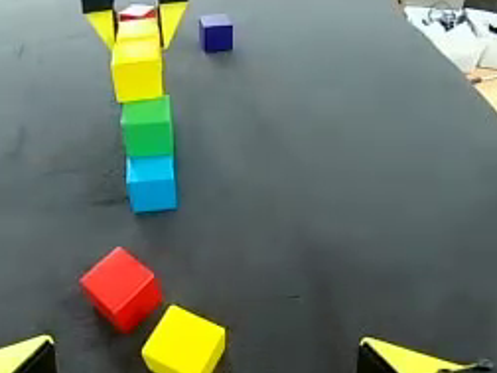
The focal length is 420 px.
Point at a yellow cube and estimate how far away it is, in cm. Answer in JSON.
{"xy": [182, 350], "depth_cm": 19.1}
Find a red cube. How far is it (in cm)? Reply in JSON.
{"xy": [121, 287], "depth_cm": 21.5}
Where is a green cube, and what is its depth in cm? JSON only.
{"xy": [148, 119], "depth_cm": 25.6}
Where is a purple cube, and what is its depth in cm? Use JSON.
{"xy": [213, 26], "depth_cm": 39.9}
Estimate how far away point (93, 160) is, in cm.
31.9
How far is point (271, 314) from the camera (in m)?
0.23
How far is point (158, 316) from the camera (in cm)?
23.1
